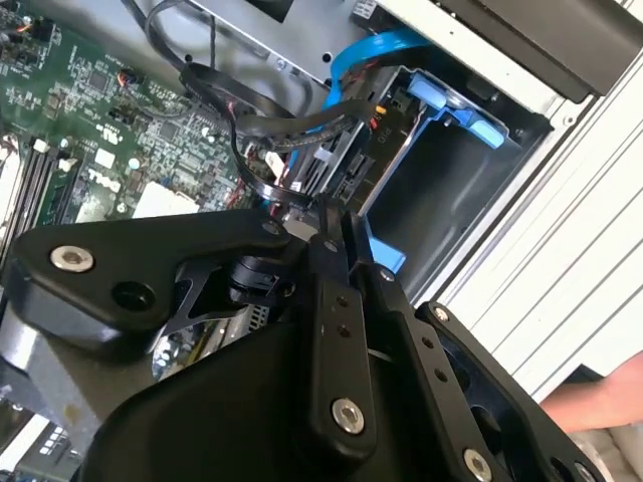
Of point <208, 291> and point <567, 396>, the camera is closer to point <208, 291>.
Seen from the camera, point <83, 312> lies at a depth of 0.06 m.
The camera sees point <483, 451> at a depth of 0.07 m.
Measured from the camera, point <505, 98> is 0.17 m away.
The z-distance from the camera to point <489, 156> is 0.20 m.
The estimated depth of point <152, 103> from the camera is 0.30 m.
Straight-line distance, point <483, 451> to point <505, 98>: 0.15 m.
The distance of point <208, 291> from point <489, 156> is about 0.16 m.
